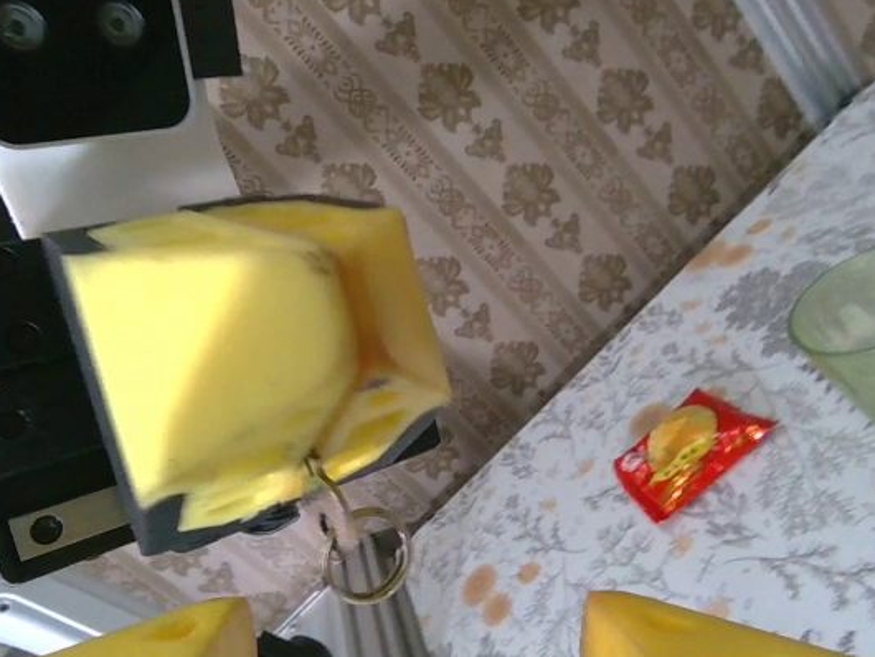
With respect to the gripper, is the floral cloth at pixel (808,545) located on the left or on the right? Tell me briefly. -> Right, I think.
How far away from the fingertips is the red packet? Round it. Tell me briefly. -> 42 centimeters away.
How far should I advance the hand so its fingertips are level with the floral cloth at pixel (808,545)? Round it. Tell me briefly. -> Close to 22 centimeters.
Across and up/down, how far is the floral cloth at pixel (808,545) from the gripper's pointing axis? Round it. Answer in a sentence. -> Move the gripper 23 centimeters right and 17 centimeters down.
